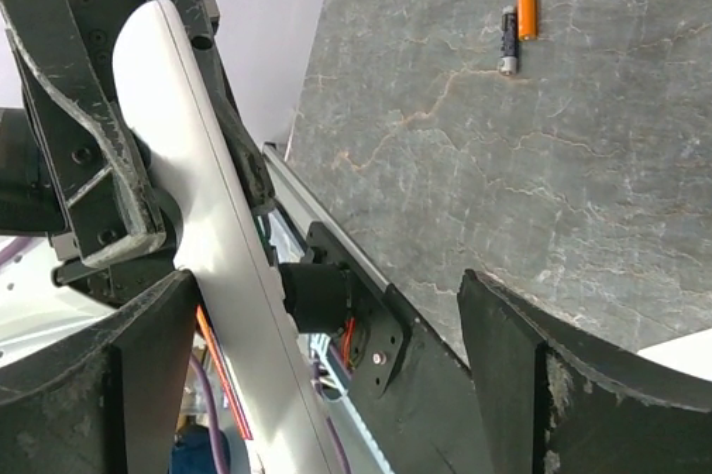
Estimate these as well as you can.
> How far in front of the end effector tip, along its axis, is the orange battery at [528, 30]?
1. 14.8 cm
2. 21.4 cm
2
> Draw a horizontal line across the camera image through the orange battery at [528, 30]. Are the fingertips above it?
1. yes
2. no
2
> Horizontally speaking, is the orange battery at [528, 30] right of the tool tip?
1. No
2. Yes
2
